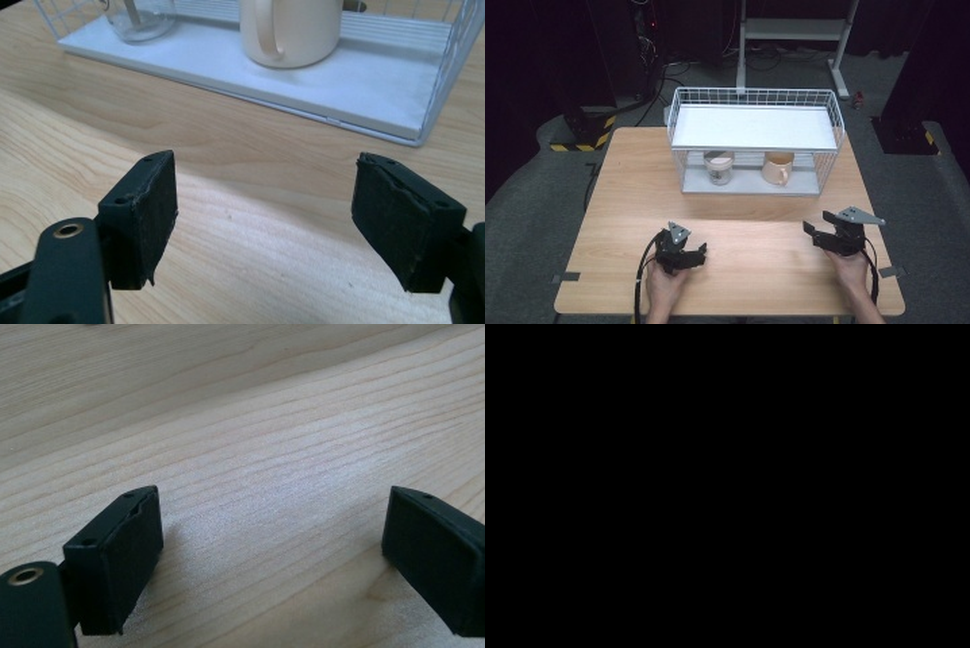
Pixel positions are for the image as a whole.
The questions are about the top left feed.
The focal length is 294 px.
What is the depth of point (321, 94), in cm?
21.8
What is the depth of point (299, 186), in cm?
18.5
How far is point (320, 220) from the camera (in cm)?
16.8
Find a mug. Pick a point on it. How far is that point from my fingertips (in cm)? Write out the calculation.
Where the fingertips would meet: pixel (263, 179), depth ≈ 11.2 cm
Mug: pixel (290, 31), depth ≈ 21.3 cm
Ahead = object depth − fingertip depth = 21.3 − 11.2 = 10.1 cm
Right of the fingertips ≈ 2.7 cm
Down from the fingertips ≈ -10.1 cm
Distance = √(ahead² + right² + down²) = √(10.1² + 2.7² + (-10.1)²) = 14.5 cm
